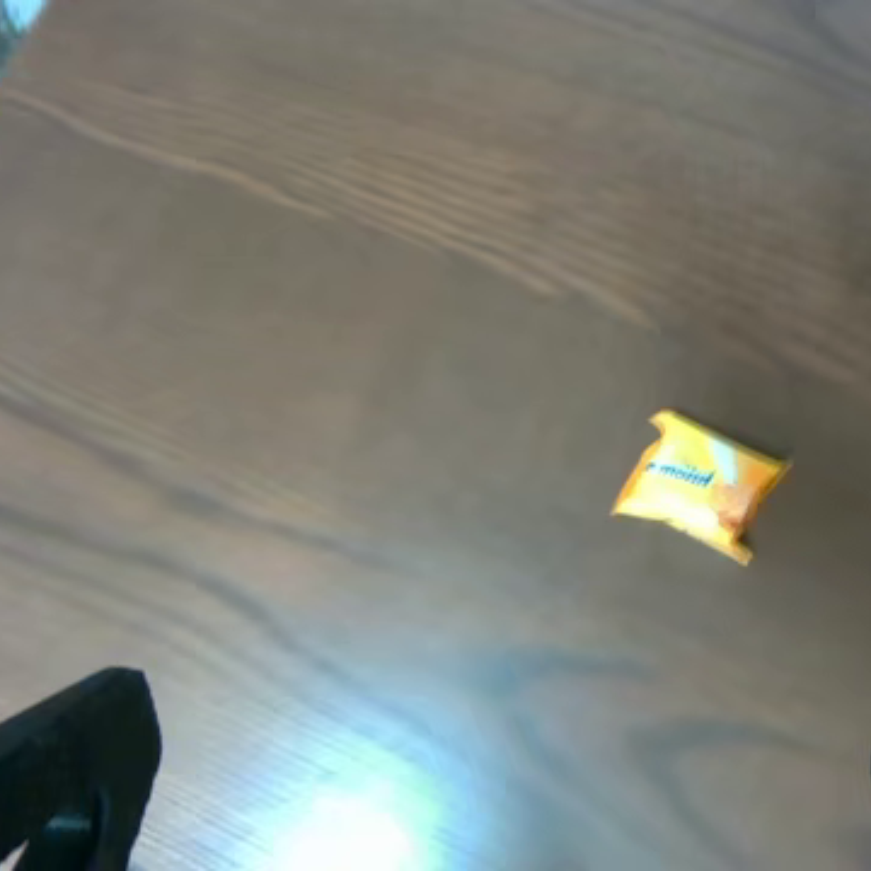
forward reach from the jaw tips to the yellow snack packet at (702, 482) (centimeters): 28
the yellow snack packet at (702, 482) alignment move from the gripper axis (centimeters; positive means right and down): +10, +13
